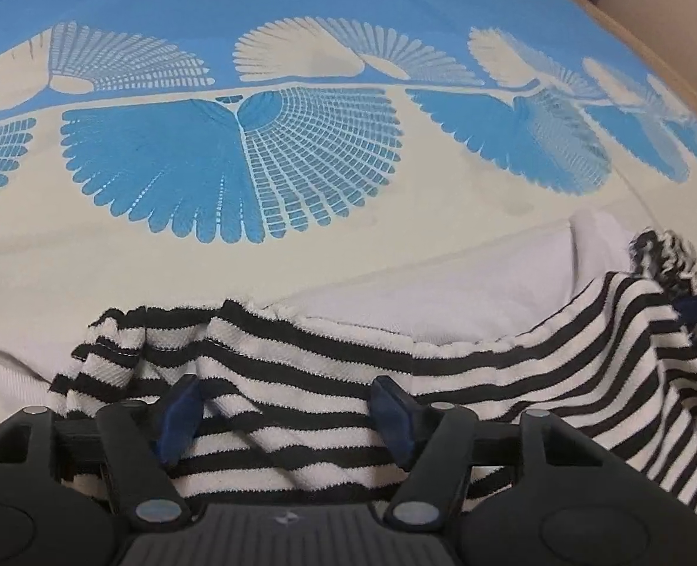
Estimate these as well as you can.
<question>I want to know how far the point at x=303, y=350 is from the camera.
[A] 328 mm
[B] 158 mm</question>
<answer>[B] 158 mm</answer>
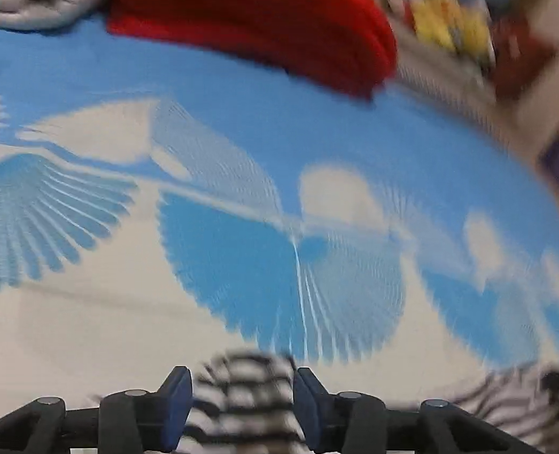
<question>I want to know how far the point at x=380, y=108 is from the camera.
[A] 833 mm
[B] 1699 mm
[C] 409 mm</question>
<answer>[A] 833 mm</answer>
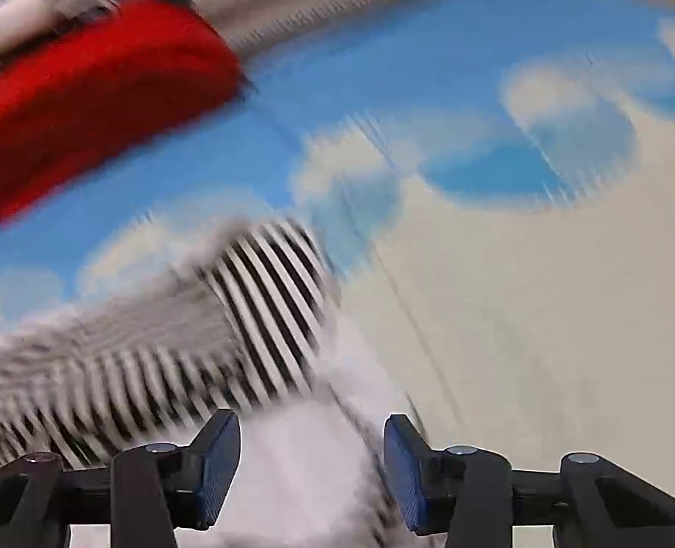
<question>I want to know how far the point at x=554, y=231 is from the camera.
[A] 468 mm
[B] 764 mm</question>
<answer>[A] 468 mm</answer>
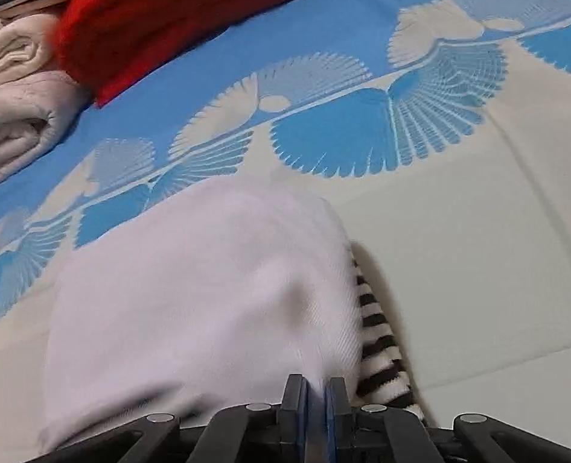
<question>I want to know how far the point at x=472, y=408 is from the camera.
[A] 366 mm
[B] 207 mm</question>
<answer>[B] 207 mm</answer>
